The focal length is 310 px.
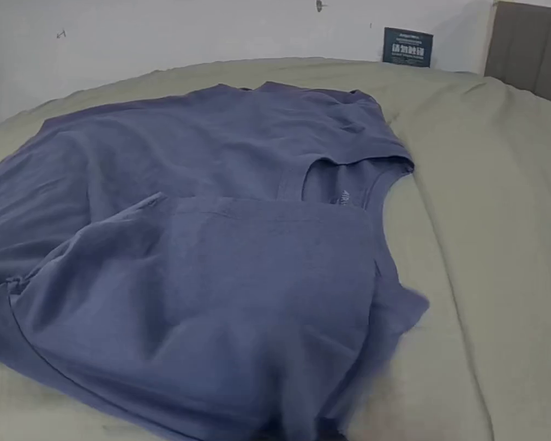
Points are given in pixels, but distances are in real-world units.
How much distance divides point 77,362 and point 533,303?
27.9 centimetres

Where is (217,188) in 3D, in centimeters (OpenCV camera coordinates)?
(-4.8, -2.8, 25.9)

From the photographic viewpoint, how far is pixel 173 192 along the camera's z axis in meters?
0.261

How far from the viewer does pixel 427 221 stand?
21.9 centimetres

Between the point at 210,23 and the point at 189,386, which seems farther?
the point at 210,23

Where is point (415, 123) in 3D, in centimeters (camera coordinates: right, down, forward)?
(17.9, -13.6, 37.6)

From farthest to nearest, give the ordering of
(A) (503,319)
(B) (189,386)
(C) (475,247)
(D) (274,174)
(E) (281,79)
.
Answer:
(E) (281,79) > (D) (274,174) > (C) (475,247) > (A) (503,319) > (B) (189,386)

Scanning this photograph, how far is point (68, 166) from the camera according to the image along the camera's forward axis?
0.337 m

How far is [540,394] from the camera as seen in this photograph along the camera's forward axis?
0.341 feet

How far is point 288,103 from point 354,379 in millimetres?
339

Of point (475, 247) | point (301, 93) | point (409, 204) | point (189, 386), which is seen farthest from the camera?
point (301, 93)

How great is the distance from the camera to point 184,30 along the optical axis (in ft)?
3.221

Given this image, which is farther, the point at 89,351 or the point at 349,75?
the point at 349,75

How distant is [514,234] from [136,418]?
29.3cm

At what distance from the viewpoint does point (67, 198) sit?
0.280m

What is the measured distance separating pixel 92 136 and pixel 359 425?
1.534ft

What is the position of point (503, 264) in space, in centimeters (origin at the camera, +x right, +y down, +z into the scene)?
(16.3, 2.4, 18.1)

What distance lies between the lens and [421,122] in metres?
0.380

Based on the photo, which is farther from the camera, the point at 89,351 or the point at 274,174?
the point at 274,174

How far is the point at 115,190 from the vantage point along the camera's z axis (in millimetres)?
280

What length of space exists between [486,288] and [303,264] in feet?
0.398

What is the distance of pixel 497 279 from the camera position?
0.171 m

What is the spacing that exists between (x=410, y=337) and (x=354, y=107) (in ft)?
0.960
